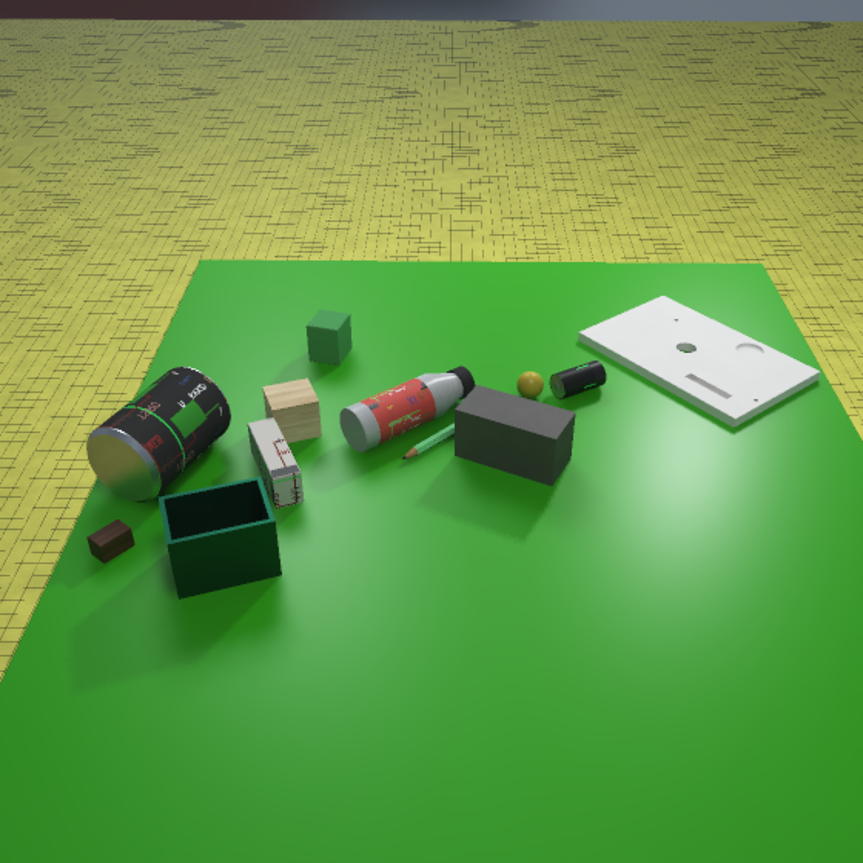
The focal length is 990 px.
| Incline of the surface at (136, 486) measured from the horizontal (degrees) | 90 degrees |
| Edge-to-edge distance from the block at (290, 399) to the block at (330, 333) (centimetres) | 8.6 centimeters |
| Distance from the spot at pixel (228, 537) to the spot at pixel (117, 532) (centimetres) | 11.0 centimeters |
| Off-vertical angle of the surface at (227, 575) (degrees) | 0 degrees |
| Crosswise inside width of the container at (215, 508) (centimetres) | 4.9 centimeters |
